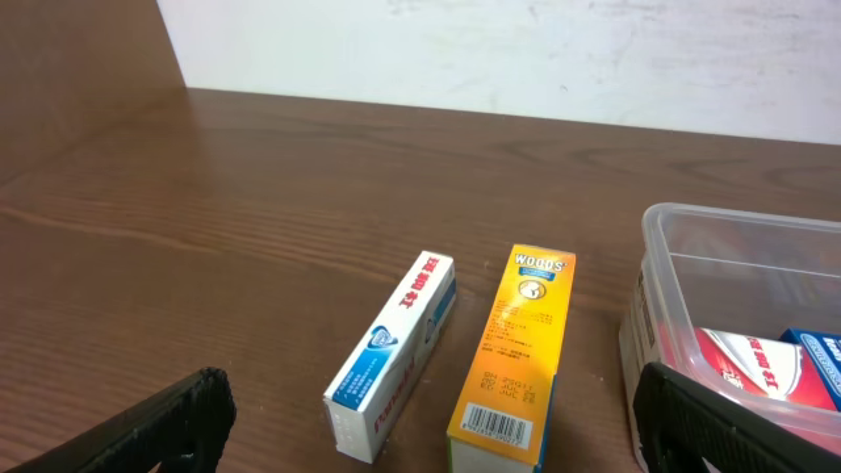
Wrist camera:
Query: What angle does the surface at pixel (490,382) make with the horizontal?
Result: 4°
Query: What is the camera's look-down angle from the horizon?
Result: 39°
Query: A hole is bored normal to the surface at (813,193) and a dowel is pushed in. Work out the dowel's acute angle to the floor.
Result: 90°
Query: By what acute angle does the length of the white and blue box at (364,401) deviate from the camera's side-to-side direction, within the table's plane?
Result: 65°
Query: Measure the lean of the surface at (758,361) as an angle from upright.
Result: 54°
